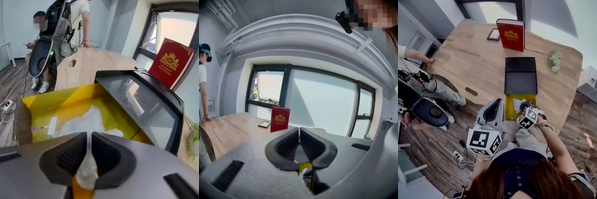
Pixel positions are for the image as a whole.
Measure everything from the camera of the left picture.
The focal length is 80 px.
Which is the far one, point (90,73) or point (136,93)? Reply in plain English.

Of point (90,73) and point (136,93), the more distant from the viewpoint is point (90,73).

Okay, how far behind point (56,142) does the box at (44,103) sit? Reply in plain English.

From the viewpoint, the box at (44,103) is farther than point (56,142) by approximately 67 mm.

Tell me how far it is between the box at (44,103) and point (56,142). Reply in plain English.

The real-world distance between the box at (44,103) and point (56,142) is approximately 103 mm.

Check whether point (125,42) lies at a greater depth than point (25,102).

Yes.

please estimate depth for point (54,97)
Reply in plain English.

Point (54,97) has a depth from the camera of 133 mm.

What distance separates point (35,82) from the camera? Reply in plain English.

The distance from the camera to point (35,82) comes out to 954 mm.

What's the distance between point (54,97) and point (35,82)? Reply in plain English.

From point (54,97) to point (35,82) it is 1283 mm.

